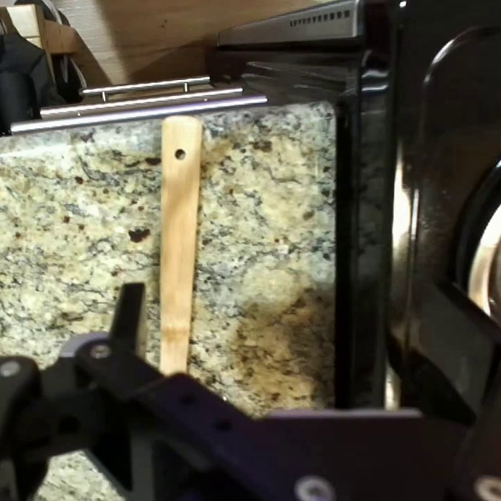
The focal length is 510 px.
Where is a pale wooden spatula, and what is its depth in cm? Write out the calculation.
Location: (180, 129)
Opposite edges: (161, 244), (196, 246)
Span in the image = sqrt((196 - 161)**2 + (246 - 244)**2) = 35 px
Physical span ~ 2.3 cm
Depth = focal length * physical span / span in the image = 510 * 2.3 / 35 = 33.5 cm
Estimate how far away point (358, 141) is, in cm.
30.6
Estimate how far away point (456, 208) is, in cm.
29.3
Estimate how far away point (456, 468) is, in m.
0.07
